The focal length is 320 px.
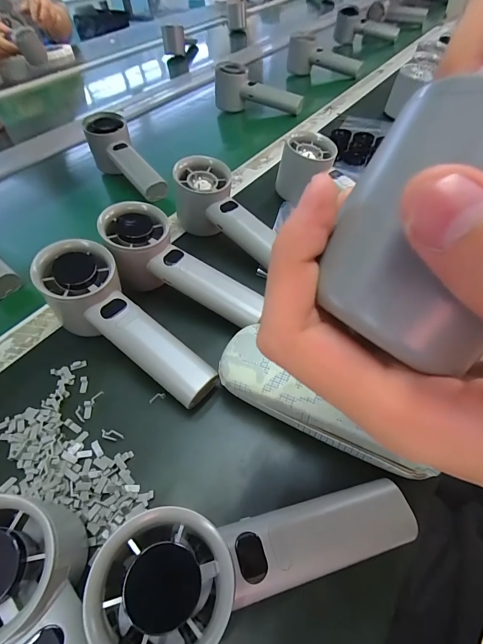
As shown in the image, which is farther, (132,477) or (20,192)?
(20,192)

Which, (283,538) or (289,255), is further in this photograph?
(283,538)

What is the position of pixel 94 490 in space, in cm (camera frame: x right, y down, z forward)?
(-9.1, 10.5, 19.3)

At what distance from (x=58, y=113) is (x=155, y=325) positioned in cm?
95.5

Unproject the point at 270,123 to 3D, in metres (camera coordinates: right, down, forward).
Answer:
(0.053, -0.355, 0.626)

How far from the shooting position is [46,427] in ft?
0.720

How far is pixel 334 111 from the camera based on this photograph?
1.898ft

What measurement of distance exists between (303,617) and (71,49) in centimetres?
149.6

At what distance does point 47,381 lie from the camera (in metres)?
0.248

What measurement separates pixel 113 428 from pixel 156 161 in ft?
2.342

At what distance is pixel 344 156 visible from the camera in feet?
1.553

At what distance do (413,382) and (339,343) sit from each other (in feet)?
0.065

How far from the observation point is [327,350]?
83 mm

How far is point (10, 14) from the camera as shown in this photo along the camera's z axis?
110.6cm

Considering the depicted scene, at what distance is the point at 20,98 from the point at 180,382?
0.998 metres

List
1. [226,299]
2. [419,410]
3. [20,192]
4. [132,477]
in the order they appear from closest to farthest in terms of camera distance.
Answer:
[419,410], [132,477], [226,299], [20,192]

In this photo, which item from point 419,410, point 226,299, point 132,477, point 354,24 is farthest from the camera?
point 354,24

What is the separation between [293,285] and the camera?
3.33 inches

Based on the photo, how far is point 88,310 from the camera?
0.245 m

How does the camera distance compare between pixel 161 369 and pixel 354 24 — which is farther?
pixel 354 24

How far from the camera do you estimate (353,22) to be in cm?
86.6

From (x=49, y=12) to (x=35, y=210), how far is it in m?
0.786

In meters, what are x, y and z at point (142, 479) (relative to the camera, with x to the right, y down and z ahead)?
(-0.064, 0.103, 0.201)
